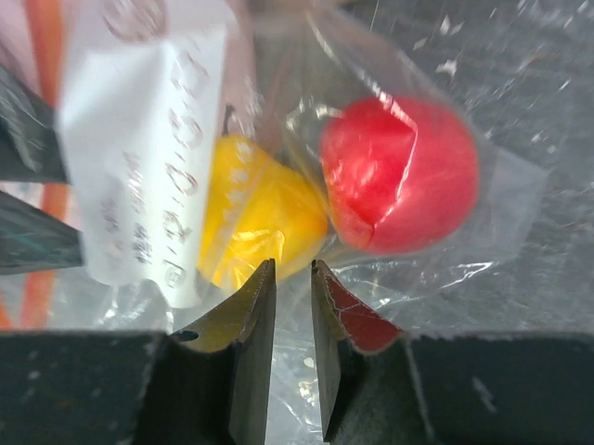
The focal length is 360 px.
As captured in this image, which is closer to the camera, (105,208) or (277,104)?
(105,208)

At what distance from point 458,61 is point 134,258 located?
0.21m

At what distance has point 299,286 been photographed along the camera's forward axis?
0.23m

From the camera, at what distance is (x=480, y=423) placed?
3.0 cm

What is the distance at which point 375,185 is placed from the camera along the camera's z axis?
16.9 centimetres

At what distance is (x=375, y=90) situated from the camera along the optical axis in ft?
0.72

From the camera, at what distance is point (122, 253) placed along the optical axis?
0.471 feet

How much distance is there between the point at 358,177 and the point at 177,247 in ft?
0.28

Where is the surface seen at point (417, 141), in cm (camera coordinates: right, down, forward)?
(5.6, -3.8, 16.9)

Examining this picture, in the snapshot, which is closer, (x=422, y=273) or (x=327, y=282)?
(x=327, y=282)

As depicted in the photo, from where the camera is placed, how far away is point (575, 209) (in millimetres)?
204

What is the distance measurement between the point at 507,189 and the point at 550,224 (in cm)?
3.1

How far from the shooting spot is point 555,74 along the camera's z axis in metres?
0.20

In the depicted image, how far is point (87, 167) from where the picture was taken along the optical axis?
12.9 centimetres

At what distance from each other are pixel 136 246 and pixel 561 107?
0.770 ft

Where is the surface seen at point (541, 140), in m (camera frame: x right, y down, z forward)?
(0.141, -0.048, 0.206)

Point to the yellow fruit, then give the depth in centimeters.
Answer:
(251, 213), 18.1 centimeters

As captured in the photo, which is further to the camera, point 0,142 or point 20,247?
point 0,142
